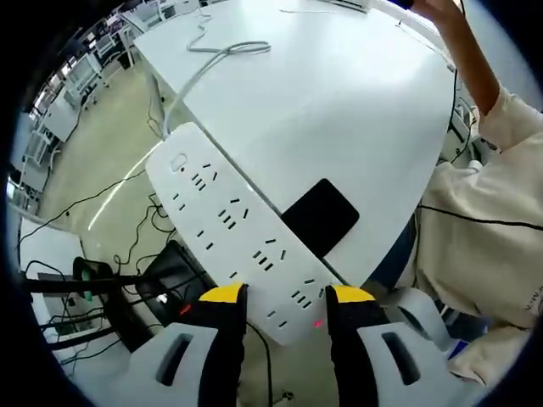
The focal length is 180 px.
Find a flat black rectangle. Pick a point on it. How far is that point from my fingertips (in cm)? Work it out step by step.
Where the fingertips would meet: pixel (279, 272), depth ≈ 12.4 cm
Flat black rectangle: pixel (319, 216), depth ≈ 14.9 cm
Forward = object depth - fingertip depth = 14.9 - 12.4 = 2.5 cm
Right of the fingertips ≈ 3.3 cm
Down from the fingertips ≈ -3.9 cm
Straight-line distance = √(forward² + right² + down²) = √(2.5² + 3.3² + (-3.9)²) = 5.7 cm
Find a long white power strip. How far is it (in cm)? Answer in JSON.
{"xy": [224, 216], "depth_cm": 13.2}
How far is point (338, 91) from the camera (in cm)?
19.8
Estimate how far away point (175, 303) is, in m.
0.68
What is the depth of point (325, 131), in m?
0.17
